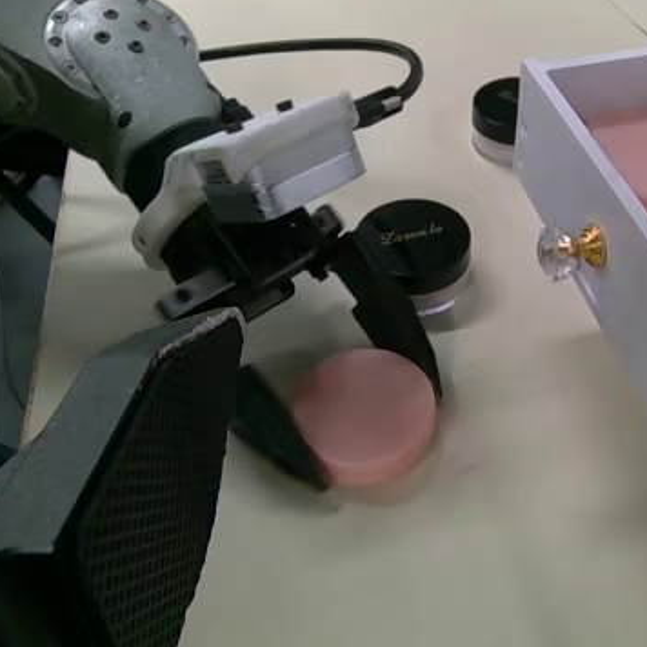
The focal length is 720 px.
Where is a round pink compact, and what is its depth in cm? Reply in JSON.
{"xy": [366, 406], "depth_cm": 26.9}
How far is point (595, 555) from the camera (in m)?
0.235
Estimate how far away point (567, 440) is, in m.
0.267
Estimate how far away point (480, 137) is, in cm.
39.9
